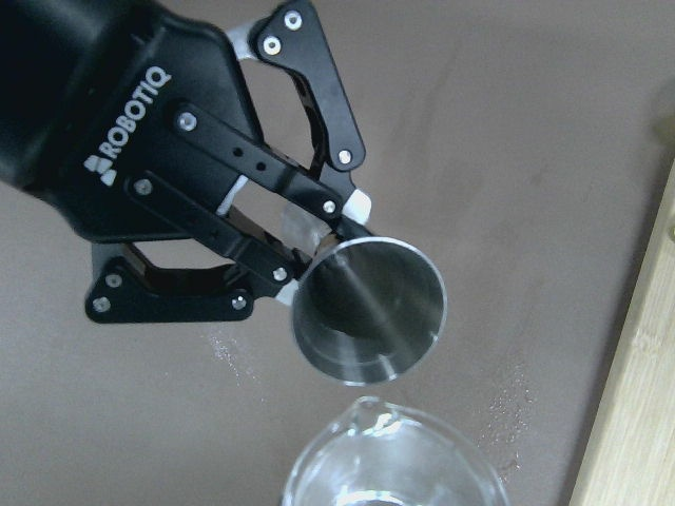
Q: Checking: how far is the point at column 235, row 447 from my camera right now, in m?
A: 0.370 m
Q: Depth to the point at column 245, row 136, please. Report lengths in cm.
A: 15.4 cm
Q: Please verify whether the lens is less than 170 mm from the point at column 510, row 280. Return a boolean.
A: false
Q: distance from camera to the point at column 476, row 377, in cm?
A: 34.9 cm
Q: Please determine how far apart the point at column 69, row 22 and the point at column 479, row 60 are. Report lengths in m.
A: 0.305 m
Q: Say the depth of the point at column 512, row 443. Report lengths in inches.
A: 13.5 in
